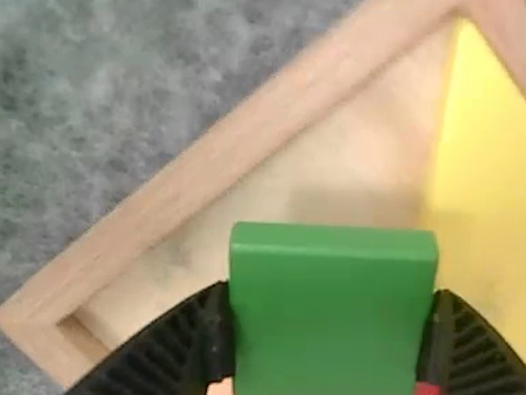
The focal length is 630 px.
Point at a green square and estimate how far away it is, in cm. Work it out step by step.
Position in the image: (332, 301)
Edges: (233, 309), (425, 318)
Size in the image = sqrt((425 - 233)^2 + (318 - 309)^2) = 192 px
Actual size: about 3.6 cm
Distance = focal length * actual size / size in the image = 630 * 3.6 / 192 = 11.8 cm
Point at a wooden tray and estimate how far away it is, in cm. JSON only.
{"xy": [329, 145], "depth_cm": 13.3}
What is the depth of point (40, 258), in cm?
14.2
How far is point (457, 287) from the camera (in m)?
0.138
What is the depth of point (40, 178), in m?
0.137
